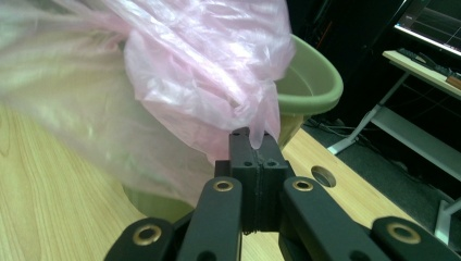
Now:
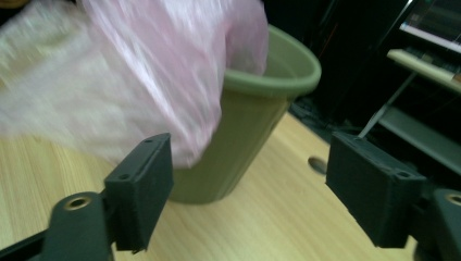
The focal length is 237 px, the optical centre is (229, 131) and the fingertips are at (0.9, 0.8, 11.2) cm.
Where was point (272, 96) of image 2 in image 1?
[293, 117]
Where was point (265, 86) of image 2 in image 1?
[288, 107]
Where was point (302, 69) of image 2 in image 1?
[322, 83]
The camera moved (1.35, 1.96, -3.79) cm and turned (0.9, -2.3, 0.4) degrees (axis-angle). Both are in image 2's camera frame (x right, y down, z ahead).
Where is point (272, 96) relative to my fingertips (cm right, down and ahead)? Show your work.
Match in image 1: (293, 117)
Lens distortion: small
With the camera's turn undone = (293, 117) rotated by (-0.9, 2.3, -0.4) degrees = (303, 120)
Disparity in x = 303 - 272 = 31 px
Pixels from centre = 303 - 229 = 74 px
Depth = (focal length * move right - pixels from centre * move ahead) / disparity = (237 * 1.35 - 74 * (-3.79)) / 31 = (319.95 - (-280.46)) / 31 = 600.41 / 31 = 19.4 cm
Right of the camera = (x - centre x) * depth / focal length = (272 - 229) * 19.4 / 237 = 3.5 cm
Down from the camera = (y - centre y) * depth / focal length = (96 - 131) * 19.4 / 237 = -2.9 cm
From the fingertips = (right, down, depth) - fingertips = (3.5, -2.9, 19.4) - (0.9, 0.8, 11.2) = (2.6, -3.7, 8.2) cm
Would the fingertips close on that exact spot? no
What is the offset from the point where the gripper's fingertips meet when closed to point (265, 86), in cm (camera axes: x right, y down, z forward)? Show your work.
Match in image 1: (288, 107)
Lens distortion: small
With the camera's turn undone = (288, 107) rotated by (-0.9, 2.3, -0.4) degrees = (298, 110)
Disparity in x = 298 - 265 = 33 px
Pixels from centre = 298 - 229 = 69 px
Depth = (focal length * move right - pixels from centre * move ahead) / disparity = (237 * 1.35 - 69 * (-3.79)) / 33 = (319.95 - (-261.51)) / 33 = 581.46 / 33 = 17.6 cm
Right of the camera = (x - centre x) * depth / focal length = (265 - 229) * 17.6 / 237 = 2.7 cm
Down from the camera = (y - centre y) * depth / focal length = (86 - 131) * 17.6 / 237 = -3.3 cm
From the fingertips = (right, down, depth) - fingertips = (2.7, -3.3, 17.6) - (0.9, 0.8, 11.2) = (1.8, -4.1, 6.4) cm
Would the fingertips close on that exact spot? no
